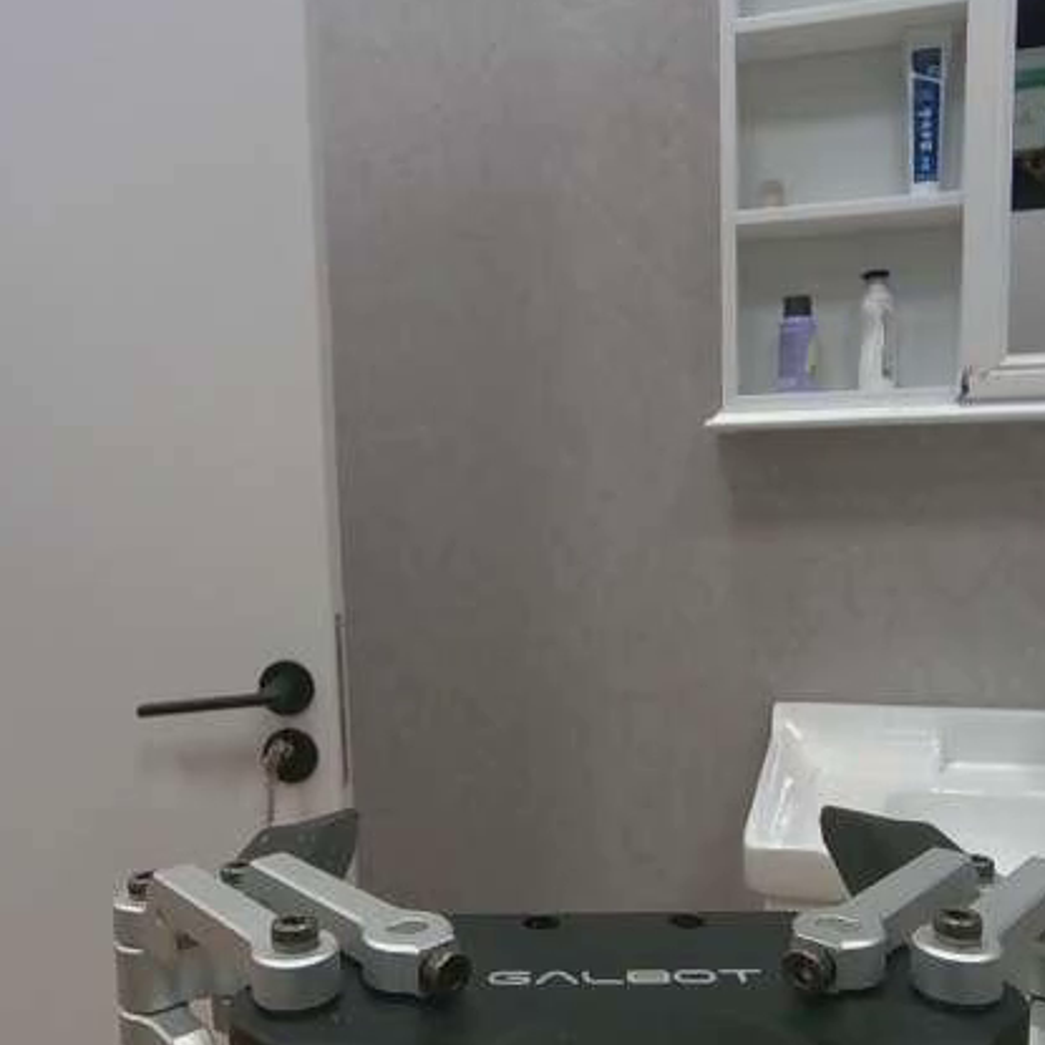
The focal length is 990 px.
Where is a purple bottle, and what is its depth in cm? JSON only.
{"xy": [796, 336], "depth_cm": 101.4}
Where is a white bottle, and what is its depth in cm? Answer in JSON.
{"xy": [880, 303], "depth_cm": 101.2}
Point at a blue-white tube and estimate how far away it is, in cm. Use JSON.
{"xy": [925, 46], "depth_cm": 99.4}
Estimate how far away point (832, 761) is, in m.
1.181
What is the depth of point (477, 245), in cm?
117.2
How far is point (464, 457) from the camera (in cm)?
121.6
